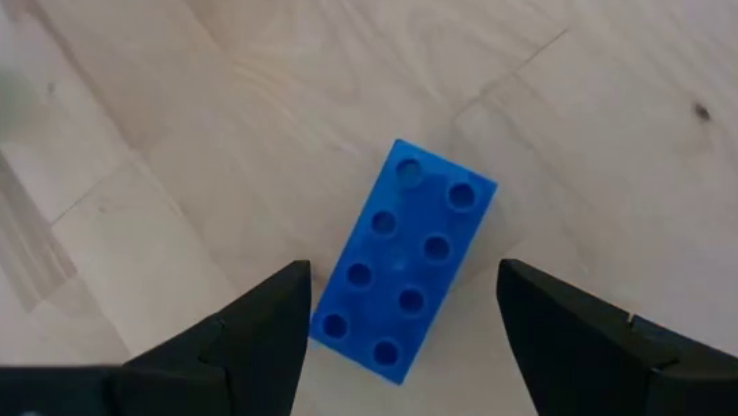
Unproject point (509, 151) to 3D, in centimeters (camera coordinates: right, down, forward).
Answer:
(4.5, -1.8, 14.0)

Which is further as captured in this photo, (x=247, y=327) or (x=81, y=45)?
(x=81, y=45)

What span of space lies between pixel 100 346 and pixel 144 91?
3.87 inches

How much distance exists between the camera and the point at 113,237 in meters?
0.165

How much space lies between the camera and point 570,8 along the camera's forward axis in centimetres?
13.8

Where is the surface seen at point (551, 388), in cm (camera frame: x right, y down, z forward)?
(3.4, 3.4, 8.2)

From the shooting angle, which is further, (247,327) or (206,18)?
(206,18)

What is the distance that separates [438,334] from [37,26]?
19.8 cm

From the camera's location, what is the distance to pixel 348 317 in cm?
12.6

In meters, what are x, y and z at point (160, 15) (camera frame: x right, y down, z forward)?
(-0.080, -0.074, 0.165)

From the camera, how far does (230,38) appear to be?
0.522ft

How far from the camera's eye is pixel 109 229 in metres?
0.165

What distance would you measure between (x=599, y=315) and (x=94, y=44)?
19.5cm

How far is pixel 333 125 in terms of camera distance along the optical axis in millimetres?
151

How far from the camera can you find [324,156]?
0.151 meters

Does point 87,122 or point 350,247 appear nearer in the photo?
point 350,247

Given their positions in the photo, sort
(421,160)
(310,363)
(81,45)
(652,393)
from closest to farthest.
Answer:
(652,393), (421,160), (310,363), (81,45)

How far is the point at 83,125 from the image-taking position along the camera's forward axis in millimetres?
169

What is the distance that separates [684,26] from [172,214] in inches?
7.12

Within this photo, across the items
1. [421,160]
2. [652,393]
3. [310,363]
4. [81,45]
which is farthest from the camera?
[81,45]

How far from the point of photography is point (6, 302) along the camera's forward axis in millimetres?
173
